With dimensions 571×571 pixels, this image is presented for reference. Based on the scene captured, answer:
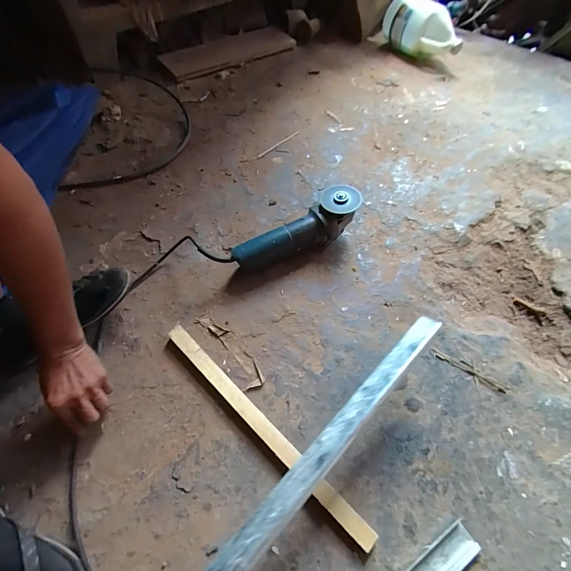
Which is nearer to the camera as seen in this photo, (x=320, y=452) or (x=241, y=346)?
(x=320, y=452)

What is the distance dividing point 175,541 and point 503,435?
524mm

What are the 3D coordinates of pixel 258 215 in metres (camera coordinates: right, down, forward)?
(-0.063, -0.164, 0.715)

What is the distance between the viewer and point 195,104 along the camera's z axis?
0.953m

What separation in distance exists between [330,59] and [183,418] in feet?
4.036

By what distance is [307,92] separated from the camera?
98.9 centimetres

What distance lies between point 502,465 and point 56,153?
111.3 centimetres

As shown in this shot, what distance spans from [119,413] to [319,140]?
793 millimetres

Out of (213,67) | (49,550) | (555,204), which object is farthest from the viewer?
(213,67)

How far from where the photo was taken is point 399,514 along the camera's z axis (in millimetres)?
443

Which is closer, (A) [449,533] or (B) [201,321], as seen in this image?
(A) [449,533]

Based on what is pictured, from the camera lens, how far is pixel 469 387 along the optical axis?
1.733ft

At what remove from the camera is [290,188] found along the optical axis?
2.509 ft

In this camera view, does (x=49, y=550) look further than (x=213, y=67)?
No

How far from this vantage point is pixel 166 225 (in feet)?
2.281

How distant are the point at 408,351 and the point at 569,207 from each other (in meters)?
0.654

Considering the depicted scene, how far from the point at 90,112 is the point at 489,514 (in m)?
1.200

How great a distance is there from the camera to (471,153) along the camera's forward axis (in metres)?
0.803

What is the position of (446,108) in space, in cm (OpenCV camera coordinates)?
(49.9, -55.1, 93.8)

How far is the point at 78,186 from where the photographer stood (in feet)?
2.442

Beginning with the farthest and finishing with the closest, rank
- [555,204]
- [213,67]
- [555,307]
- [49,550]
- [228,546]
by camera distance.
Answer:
[213,67], [555,204], [555,307], [49,550], [228,546]

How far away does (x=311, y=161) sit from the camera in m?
0.807

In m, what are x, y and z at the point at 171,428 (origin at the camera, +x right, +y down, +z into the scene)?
(-0.184, 0.230, 0.491)
